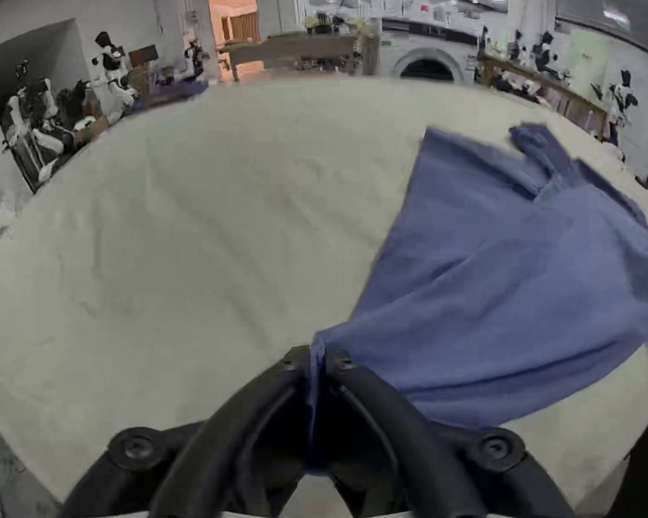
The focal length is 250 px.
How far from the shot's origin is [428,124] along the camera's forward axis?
1.224 feet

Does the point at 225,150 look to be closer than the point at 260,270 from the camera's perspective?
No

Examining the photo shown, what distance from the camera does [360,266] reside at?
0.181m

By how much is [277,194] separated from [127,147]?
425 millimetres

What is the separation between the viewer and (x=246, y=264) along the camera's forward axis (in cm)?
18.2

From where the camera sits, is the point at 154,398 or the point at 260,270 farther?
the point at 260,270

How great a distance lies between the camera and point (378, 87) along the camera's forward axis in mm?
586

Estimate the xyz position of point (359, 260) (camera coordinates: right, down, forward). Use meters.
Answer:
(0.026, 0.001, 0.184)

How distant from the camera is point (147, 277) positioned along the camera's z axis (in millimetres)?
173

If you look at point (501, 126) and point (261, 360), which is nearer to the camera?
point (261, 360)

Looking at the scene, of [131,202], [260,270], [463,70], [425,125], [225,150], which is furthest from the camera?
[463,70]

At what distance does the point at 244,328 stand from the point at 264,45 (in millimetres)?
1463

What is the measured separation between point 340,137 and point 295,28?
20.364ft

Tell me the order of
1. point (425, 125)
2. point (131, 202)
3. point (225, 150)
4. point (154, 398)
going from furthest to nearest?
1. point (425, 125)
2. point (225, 150)
3. point (131, 202)
4. point (154, 398)

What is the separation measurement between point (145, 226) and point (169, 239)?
0.156 ft

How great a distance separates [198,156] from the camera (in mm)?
299

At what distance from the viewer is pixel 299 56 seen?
1115 millimetres

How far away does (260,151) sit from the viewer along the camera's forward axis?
11.60 inches

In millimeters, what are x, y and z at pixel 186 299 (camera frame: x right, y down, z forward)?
(-101, 32, 162)

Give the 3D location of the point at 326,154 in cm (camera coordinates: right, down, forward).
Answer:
(0.3, -12.8, 28.5)

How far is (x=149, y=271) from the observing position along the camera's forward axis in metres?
0.176

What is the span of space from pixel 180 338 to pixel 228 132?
0.339 meters

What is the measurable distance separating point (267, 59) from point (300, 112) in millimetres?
1173
